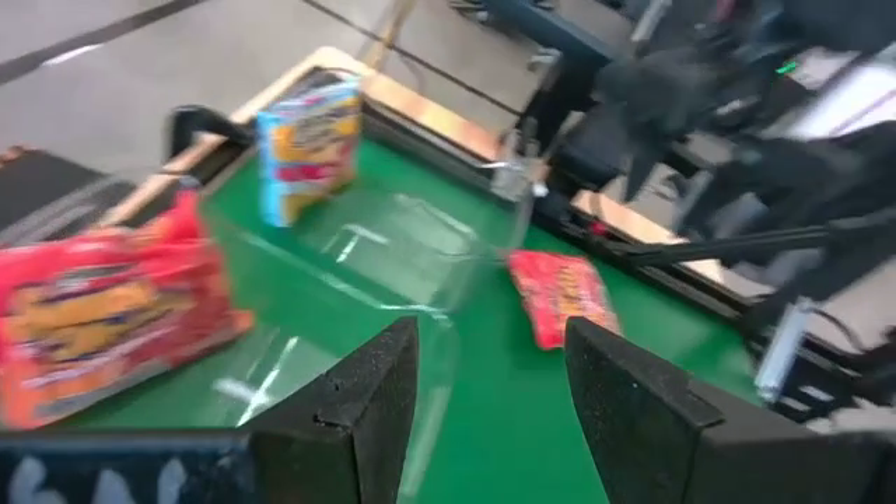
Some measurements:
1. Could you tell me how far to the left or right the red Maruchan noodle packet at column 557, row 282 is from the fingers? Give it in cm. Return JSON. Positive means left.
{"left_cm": -10.7}
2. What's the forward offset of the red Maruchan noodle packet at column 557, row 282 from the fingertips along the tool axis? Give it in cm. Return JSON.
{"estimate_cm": 37.2}
